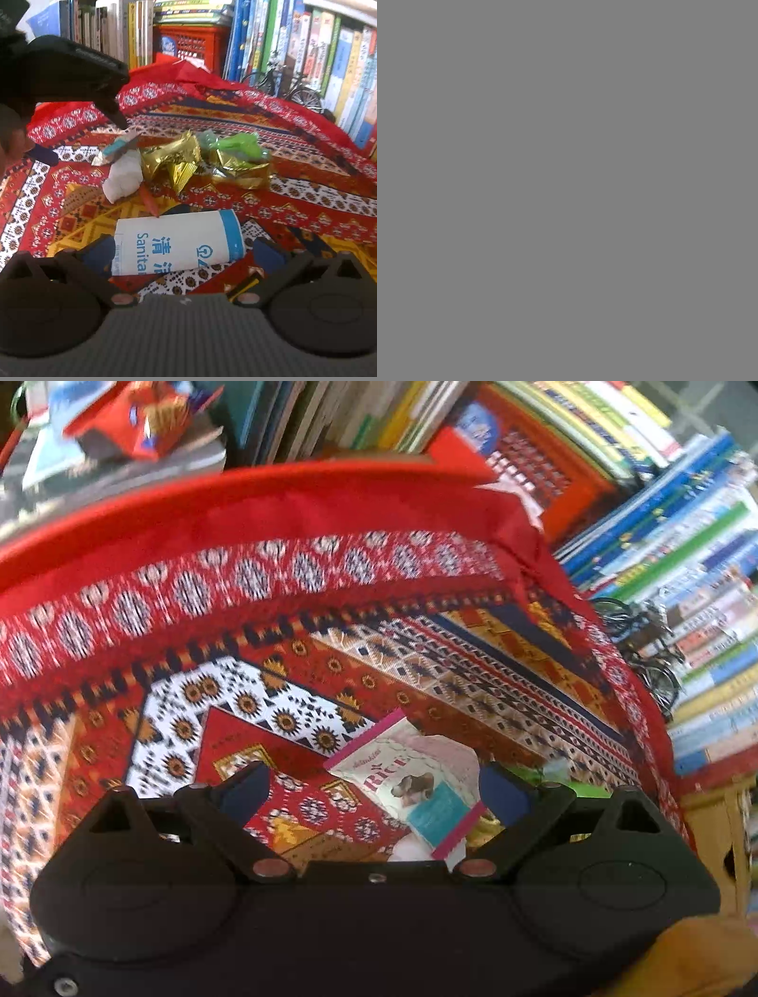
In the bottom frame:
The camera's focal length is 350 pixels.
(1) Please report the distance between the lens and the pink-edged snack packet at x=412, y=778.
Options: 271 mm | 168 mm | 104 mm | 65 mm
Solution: 168 mm
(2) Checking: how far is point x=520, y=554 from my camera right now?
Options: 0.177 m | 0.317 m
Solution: 0.317 m
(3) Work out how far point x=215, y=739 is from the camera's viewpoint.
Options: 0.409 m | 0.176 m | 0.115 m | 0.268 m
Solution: 0.176 m
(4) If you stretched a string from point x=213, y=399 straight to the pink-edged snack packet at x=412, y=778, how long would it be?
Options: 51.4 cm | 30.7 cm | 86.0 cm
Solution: 30.7 cm
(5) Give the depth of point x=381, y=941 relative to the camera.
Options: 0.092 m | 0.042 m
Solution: 0.042 m
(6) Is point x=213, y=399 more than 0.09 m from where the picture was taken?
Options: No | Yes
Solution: Yes
